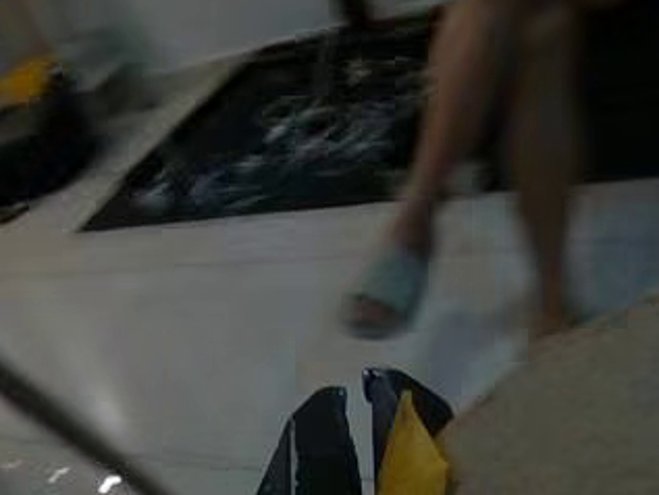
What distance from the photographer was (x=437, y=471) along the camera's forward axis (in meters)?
0.072

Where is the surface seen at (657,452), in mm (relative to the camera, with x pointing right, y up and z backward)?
(24, -15, -62)

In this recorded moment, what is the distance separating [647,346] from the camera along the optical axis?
0.227 feet

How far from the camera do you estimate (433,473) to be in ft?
0.235

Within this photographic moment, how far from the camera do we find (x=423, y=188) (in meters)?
1.152

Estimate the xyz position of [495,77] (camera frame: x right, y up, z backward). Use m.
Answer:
(0.206, 0.211, -1.075)

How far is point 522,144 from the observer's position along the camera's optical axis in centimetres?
110.6

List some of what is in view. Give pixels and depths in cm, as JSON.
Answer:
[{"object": "yellow scrap", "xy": [404, 493], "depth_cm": 7.2}]

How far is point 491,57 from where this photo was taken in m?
1.057

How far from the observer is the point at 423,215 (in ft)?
3.825

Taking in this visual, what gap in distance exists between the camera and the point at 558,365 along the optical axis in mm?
74
